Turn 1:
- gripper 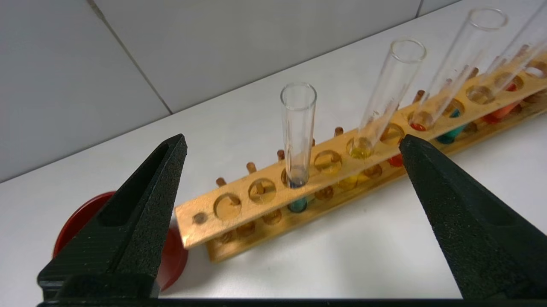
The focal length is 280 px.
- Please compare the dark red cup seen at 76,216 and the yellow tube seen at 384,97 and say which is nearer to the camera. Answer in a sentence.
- The nearer to the camera, of the dark red cup seen at 76,216 and the yellow tube seen at 384,97, is the yellow tube.
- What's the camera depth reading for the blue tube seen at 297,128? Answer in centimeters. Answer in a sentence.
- The picture puts the blue tube seen at 297,128 at a depth of 15.0 cm.
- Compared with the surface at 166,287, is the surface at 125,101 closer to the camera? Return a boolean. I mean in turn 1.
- False
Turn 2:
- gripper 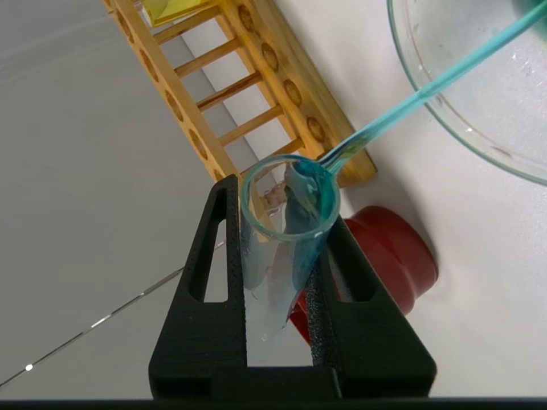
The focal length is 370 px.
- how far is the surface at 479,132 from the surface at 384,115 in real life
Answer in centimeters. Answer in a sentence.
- The estimated distance from the surface at 479,132 to the surface at 384,115 is 7.5 cm.
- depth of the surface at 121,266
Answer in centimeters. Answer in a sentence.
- Measured from the camera, the surface at 121,266 is 40.6 cm away.
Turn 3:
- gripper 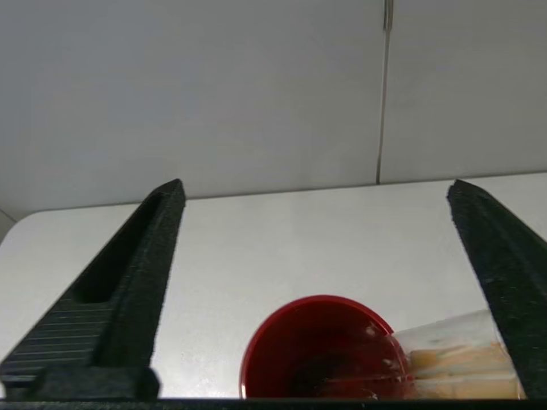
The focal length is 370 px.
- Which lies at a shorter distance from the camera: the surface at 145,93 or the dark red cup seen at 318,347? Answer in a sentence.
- In the comparison between the surface at 145,93 and the dark red cup seen at 318,347, the closer to the camera is the dark red cup seen at 318,347.
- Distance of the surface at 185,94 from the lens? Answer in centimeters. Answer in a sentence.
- Looking through the camera, the surface at 185,94 is about 28.4 cm away.
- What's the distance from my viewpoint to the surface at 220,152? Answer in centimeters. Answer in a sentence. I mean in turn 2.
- From the lens, the surface at 220,152 is about 21.6 cm away.
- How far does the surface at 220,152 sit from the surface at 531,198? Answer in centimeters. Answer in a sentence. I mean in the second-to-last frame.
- Measured point to point, the surface at 531,198 and the surface at 220,152 are 15.0 cm apart.
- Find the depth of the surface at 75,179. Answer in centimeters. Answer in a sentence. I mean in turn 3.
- Measured from the camera, the surface at 75,179 is 37.1 cm away.
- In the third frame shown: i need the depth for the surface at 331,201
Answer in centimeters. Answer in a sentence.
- The depth of the surface at 331,201 is 34.9 cm.
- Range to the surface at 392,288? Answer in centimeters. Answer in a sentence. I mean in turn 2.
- Seen from the camera, the surface at 392,288 lies at a depth of 23.4 cm.
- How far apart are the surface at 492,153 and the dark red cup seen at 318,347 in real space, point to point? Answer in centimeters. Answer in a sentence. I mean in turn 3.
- The real-world distance between the surface at 492,153 and the dark red cup seen at 318,347 is approximately 22.2 cm.
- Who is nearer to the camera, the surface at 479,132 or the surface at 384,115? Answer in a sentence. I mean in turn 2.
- The nearer to the camera, of the surface at 479,132 and the surface at 384,115, is the surface at 479,132.
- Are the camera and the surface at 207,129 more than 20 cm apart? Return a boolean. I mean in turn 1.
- True
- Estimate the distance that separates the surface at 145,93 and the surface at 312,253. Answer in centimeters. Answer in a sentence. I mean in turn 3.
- The segment joining the surface at 145,93 and the surface at 312,253 has a length of 18.7 cm.
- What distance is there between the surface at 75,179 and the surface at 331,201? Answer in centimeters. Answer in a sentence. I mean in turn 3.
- As the crow flies, the surface at 75,179 to the surface at 331,201 is 25.3 cm.
